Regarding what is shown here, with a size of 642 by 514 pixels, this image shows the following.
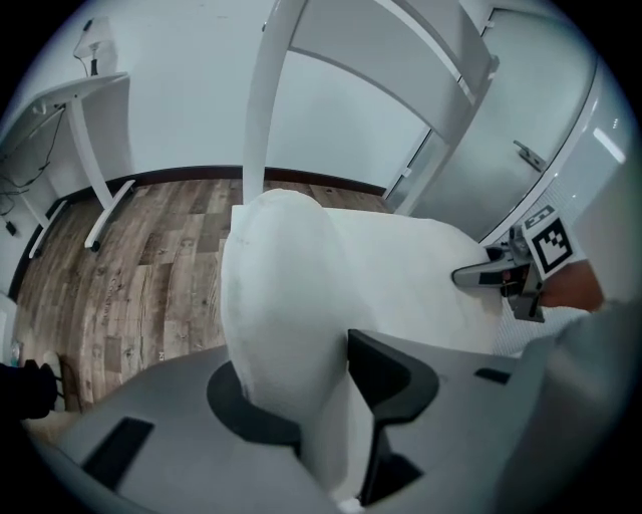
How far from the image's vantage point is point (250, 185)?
0.577ft

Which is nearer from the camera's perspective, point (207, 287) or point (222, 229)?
point (207, 287)

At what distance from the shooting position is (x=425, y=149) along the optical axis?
1025 mm

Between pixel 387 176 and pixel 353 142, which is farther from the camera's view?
pixel 387 176

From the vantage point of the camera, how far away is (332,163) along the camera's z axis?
109.2 centimetres

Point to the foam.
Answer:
[292,300]

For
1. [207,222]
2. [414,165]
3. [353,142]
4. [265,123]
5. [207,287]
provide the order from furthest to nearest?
1. [414,165]
2. [353,142]
3. [207,222]
4. [207,287]
5. [265,123]

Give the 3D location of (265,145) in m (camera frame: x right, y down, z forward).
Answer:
(-0.064, -0.126, 0.143)

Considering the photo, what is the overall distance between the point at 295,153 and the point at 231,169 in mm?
470

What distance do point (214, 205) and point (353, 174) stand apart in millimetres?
1102

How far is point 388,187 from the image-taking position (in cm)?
140.7

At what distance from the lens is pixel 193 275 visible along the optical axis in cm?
50.9

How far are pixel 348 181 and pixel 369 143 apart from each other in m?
0.364

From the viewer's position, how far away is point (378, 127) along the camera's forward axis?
0.917 m

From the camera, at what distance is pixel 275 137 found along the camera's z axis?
82.6cm

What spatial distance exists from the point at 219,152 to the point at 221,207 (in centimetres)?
42.1

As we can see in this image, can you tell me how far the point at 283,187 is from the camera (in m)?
1.044

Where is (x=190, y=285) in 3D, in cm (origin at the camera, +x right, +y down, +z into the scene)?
(-52.0, 11.6, 48.4)

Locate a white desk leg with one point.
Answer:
[94, 170]
